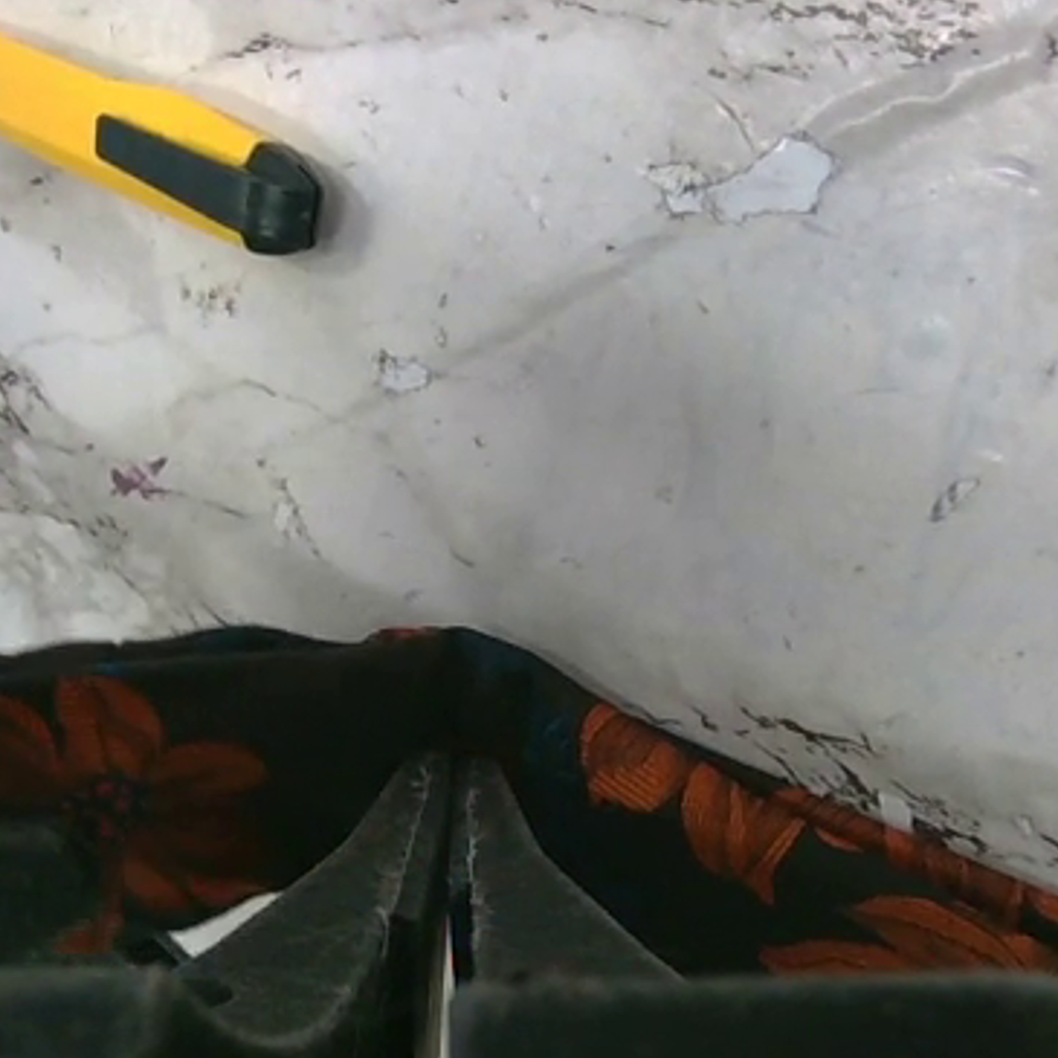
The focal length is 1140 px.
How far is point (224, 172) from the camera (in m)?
0.144
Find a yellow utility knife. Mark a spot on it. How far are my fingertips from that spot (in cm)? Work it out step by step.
Where the fingertips would meet: pixel (460, 786), depth: about 14.9 cm
Yellow utility knife: pixel (152, 143), depth: about 15.0 cm
Forward = object depth - fingertip depth = 15.0 - 14.9 = 0.1 cm
Right of the fingertips: about -4.1 cm
Down from the fingertips: about -8.5 cm
Total distance = sqrt(forward^2 + right^2 + down^2) = sqrt(0.1^2 + (-4.1)^2 + (-8.5)^2) = 9.4 cm
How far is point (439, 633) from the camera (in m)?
0.152
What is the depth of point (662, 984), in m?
0.034
